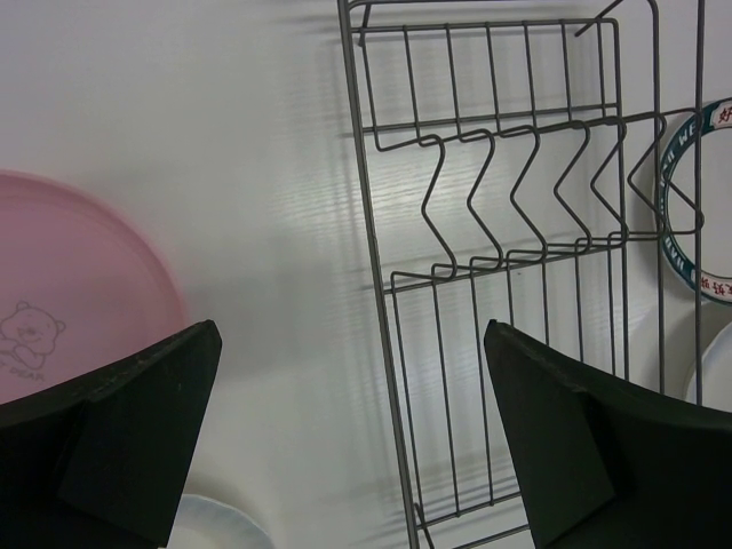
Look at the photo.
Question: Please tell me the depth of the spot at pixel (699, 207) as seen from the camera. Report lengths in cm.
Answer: Depth: 37.6 cm.

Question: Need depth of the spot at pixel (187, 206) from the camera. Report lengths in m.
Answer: Estimated at 0.289 m.

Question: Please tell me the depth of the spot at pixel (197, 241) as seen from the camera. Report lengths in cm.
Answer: Roughly 29.4 cm.

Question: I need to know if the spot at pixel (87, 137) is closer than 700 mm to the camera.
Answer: yes

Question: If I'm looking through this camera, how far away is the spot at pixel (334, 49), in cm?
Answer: 29.8 cm from the camera.

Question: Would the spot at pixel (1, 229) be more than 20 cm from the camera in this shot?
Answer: yes

